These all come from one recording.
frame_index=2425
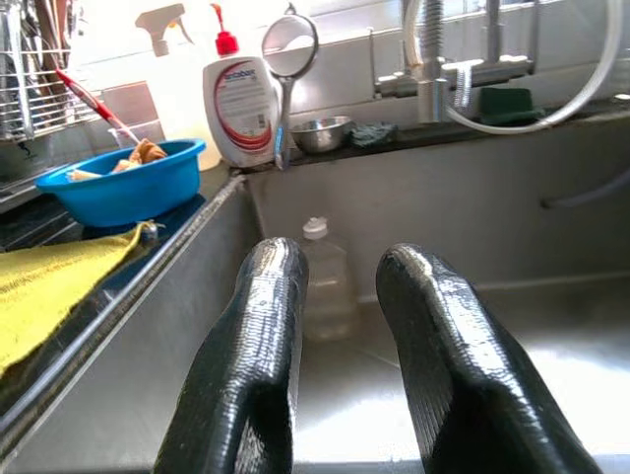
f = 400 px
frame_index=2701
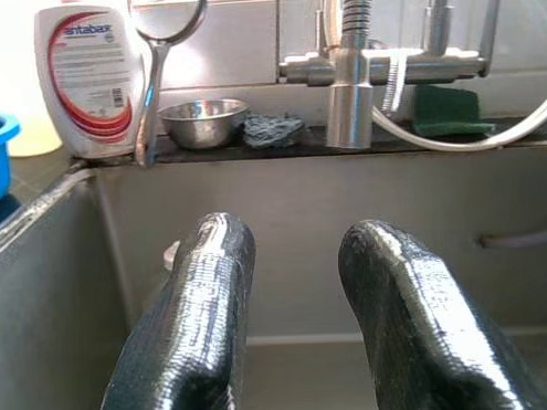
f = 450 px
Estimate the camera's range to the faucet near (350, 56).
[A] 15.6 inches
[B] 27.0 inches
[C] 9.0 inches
C

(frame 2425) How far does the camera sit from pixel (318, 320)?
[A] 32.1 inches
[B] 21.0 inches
B

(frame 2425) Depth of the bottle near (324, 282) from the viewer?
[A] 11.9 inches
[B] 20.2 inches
B

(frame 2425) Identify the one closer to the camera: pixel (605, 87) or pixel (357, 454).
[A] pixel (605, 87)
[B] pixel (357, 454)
B

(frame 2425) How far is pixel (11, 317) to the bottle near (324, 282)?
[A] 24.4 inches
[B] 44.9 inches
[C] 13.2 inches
C

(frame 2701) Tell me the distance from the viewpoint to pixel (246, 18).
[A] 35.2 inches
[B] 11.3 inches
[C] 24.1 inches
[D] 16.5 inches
D

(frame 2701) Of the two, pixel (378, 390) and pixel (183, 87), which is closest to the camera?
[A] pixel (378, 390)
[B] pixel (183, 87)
A

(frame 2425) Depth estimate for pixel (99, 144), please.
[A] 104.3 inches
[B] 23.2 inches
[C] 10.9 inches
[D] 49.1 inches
B

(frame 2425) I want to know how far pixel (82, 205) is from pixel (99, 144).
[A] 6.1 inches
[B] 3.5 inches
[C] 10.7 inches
C

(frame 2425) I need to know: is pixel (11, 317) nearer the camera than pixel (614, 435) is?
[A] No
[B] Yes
B

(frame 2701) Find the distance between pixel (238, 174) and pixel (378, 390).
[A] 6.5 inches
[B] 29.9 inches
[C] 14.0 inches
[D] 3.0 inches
C

